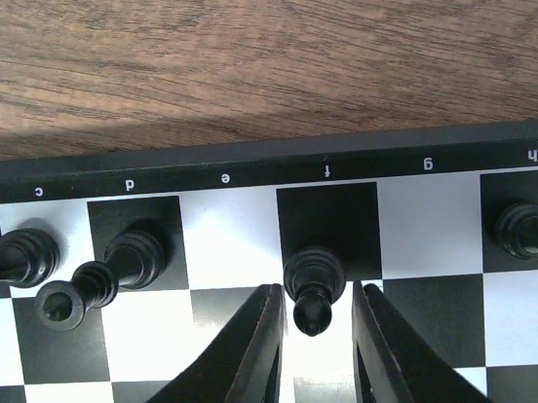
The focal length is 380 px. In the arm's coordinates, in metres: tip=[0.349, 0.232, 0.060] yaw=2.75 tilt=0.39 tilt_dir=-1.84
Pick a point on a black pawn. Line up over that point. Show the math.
Black pawn: at (315, 276)
Going straight down, the gripper lands at: (316, 306)
Offset right in the picture ≈ -0.002 m
Offset up in the picture ≈ 0.004 m
Picture right, in the arm's axes = (cos(yaw), sin(yaw)) = (cos(2.75), sin(2.75)) = (-0.924, 0.382)
Picture up, in the arm's axes = (-sin(yaw), cos(yaw)) = (-0.382, -0.924)
Move = offset right × picture right + offset up × picture up = -0.002 × (-0.924, 0.382) + 0.004 × (-0.382, -0.924) = (0.000, -0.004) m
Goal = tip + move = (0.349, 0.232) + (0.000, -0.004) = (0.349, 0.228) m
Distance to move = √(0.000² + (-0.004)²) = 0.004 m
Lined up already (within 0.02 m)? 0.004 < 0.02, so yes
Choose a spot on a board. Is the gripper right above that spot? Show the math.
Board: at (405, 203)
Going straight down, the gripper lands at: (316, 306)
Offset right in the picture ≈ 0.026 m
Offset up in the picture ≈ 0.023 m
Picture right, in the arm's axes = (cos(yaw), sin(yaw)) = (cos(2.75), sin(2.75)) = (-0.924, 0.382)
Picture up, in the arm's axes = (-sin(yaw), cos(yaw)) = (-0.382, -0.924)
Move = offset right × picture right + offset up × picture up = 0.026 × (-0.924, 0.382) + 0.023 × (-0.382, -0.924) = (-0.033, -0.011) m
Goal = tip + move = (0.349, 0.232) + (-0.033, -0.011) = (0.316, 0.221) m
Distance to move = √((-0.033)² + (-0.011)²) = 0.035 m
Lined up (within 0.02 m)? 0.035 ≥ 0.02, so no
